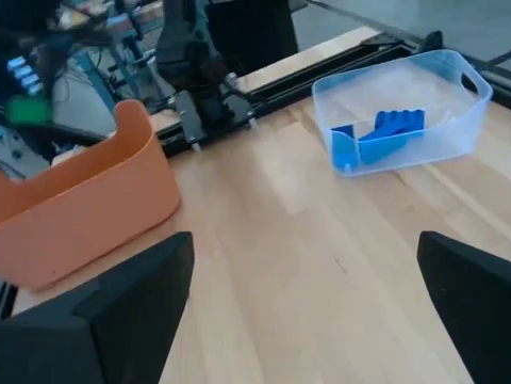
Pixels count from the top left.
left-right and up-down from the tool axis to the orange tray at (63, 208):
left: 24.3 centimetres, down: 9.5 centimetres
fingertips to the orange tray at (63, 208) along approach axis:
24.8 centimetres
